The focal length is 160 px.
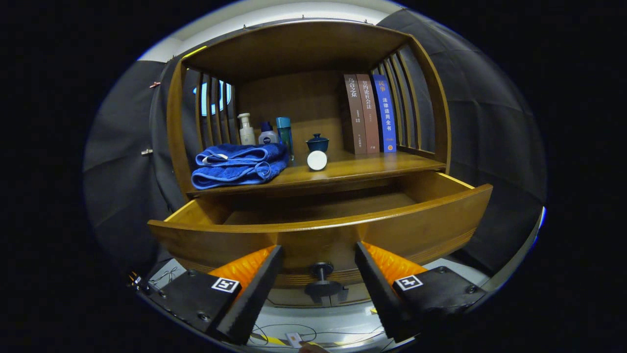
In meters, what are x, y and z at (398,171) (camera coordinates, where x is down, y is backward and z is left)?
(-0.022, -0.249, -0.140)

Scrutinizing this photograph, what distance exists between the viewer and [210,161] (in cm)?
26.3

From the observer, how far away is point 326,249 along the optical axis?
5.71 inches

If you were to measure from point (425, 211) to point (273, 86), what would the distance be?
2.076 feet

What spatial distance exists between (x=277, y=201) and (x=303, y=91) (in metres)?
0.449

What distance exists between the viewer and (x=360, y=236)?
0.463 ft

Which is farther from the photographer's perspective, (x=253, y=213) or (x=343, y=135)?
(x=343, y=135)

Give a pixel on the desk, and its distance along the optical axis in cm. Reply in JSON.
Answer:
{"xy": [372, 166], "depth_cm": 28.7}

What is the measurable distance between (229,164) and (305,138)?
36.2 cm

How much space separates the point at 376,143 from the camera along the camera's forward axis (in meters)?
0.409

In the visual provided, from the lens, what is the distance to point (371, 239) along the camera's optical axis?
0.469 feet

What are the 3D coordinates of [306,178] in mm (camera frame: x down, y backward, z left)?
(-8, -264, 17)

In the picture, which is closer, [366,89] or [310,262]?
[310,262]

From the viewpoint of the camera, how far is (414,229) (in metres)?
0.142

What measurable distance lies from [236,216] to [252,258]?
303mm

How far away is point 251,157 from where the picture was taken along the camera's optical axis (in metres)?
0.276

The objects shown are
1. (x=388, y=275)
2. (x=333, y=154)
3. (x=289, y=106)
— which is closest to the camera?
(x=388, y=275)

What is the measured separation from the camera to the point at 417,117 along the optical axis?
30.2cm
